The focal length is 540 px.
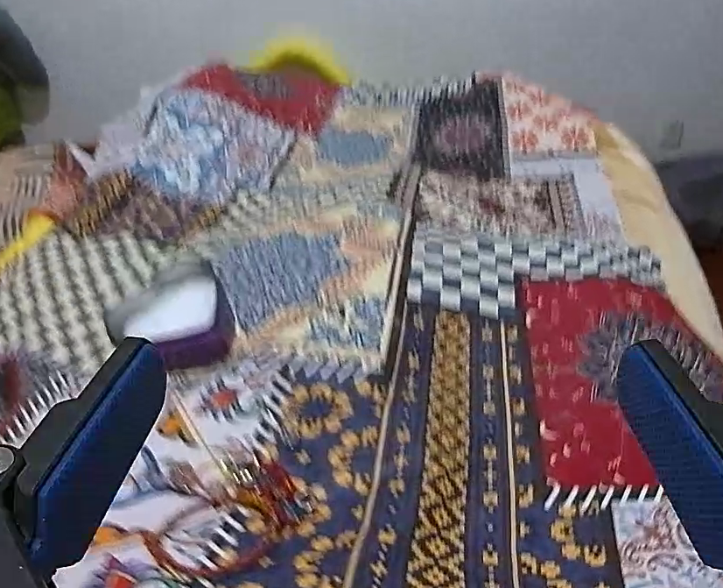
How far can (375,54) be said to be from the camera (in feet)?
4.76

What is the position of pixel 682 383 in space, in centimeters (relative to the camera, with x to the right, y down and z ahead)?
(6.3, 2.0, 9.4)

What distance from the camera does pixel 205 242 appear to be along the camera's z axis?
0.56 m

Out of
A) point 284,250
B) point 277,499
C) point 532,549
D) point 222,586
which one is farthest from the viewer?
point 284,250

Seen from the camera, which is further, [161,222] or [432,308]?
[161,222]

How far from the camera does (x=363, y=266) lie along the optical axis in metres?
0.42

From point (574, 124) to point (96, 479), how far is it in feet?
2.59

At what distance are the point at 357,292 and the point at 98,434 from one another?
1.018ft

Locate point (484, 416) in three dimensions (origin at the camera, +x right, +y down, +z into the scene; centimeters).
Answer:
(7.1, 7.4, 31.1)

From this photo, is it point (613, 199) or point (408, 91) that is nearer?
point (613, 199)

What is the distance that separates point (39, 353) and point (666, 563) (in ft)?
1.49

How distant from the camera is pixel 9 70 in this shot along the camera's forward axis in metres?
1.41

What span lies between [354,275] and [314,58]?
4.119 ft

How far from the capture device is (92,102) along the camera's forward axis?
5.210 ft

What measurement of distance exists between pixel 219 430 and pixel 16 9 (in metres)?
1.83

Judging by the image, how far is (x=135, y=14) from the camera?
4.589 feet

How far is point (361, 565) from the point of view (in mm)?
211

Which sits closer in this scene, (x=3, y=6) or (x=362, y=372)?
(x=362, y=372)

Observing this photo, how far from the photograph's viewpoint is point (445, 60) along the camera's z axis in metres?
1.45

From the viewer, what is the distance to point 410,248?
441 millimetres

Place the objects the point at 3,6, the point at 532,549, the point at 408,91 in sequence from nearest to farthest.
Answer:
1. the point at 532,549
2. the point at 408,91
3. the point at 3,6

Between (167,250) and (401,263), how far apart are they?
261 millimetres

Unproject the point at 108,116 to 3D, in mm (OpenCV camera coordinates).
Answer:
(-863, -565, 1616)
